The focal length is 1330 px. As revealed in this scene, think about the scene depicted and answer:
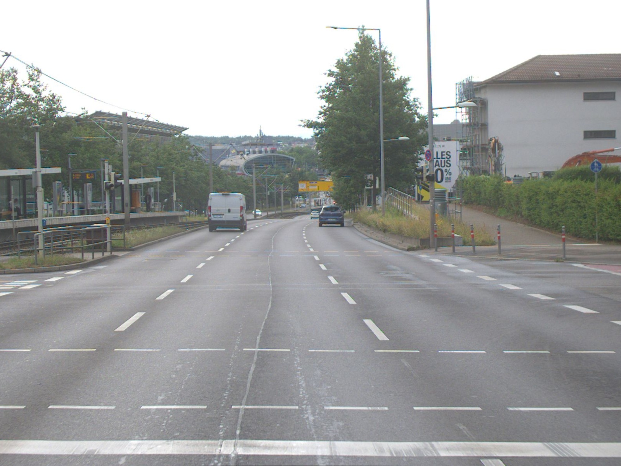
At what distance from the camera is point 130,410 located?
10.2 m

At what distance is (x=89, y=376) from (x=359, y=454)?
436cm

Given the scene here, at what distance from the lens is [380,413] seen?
32.9 ft

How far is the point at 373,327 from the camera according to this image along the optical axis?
17.1 m

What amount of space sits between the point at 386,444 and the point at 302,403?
73.0 inches

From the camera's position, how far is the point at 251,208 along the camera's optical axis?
75273 mm

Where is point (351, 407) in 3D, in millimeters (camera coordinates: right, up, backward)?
(325, -1355, -10444)

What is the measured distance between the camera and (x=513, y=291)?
24.9 meters

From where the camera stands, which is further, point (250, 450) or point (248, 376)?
point (248, 376)

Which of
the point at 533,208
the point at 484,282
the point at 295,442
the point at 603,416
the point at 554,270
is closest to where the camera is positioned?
the point at 295,442

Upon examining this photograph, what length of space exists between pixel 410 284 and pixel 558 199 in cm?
3088

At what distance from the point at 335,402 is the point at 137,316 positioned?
8431mm

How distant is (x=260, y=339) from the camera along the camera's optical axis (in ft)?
49.9

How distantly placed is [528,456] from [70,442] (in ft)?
9.71

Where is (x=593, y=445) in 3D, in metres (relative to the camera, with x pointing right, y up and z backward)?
(1.88, -1.40, -8.89)

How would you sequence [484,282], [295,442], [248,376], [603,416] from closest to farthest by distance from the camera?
[295,442] → [603,416] → [248,376] → [484,282]

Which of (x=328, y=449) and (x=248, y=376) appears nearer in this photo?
(x=328, y=449)

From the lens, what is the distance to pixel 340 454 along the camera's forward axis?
8.36 meters

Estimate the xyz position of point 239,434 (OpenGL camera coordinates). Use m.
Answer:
(-0.48, -1.36, -9.02)

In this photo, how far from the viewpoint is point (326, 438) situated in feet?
29.3

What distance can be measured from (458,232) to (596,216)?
592 centimetres

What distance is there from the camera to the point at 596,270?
1266 inches

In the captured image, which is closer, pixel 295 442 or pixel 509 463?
pixel 509 463
